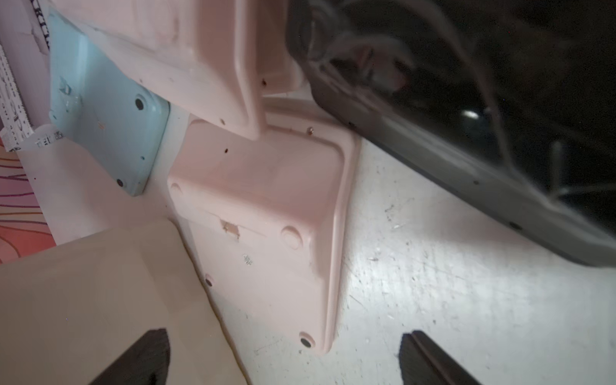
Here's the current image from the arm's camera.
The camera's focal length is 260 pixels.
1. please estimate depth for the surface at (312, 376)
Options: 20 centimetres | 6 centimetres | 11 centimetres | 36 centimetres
20 centimetres
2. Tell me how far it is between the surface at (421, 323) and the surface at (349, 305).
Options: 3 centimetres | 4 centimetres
4 centimetres
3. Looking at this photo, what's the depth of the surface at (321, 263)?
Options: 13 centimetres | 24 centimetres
13 centimetres
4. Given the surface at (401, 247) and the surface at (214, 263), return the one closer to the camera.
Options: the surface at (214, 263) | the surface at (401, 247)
the surface at (401, 247)
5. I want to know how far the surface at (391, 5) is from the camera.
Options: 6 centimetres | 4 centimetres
6 centimetres
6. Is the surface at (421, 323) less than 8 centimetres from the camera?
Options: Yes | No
No
